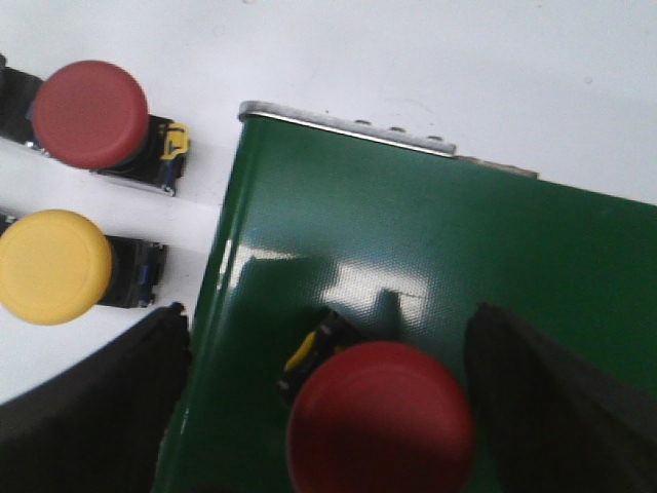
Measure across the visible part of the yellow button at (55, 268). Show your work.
Actual size ≈ 3.8 cm
Endpoints: (55, 210), (55, 323)
Size in pixels = 323 - 210 = 113 px
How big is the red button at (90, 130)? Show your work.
Actual size ≈ 3.8 cm
Endpoints: (90, 61), (90, 168)
Size in pixels = 168 - 61 = 107 px
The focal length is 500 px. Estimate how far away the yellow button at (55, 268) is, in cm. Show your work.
Distance = focal length · actual size / size in pixels = 500 · 3.8 / 113 = 16.8 cm
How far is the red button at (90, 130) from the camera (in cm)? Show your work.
Distance = focal length · actual size / size in pixels = 500 · 3.8 / 107 = 17.8 cm
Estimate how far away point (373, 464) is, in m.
0.11
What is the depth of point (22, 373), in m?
0.24
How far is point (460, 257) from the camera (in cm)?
18.4
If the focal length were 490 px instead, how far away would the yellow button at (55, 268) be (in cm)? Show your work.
Distance = focal length · actual size / size in pixels = 490 · 3.8 / 113 = 16.5 cm
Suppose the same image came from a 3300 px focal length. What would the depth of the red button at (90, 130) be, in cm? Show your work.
Distance = focal length · actual size / size in pixels = 3300 · 3.8 / 107 = 117.2 cm
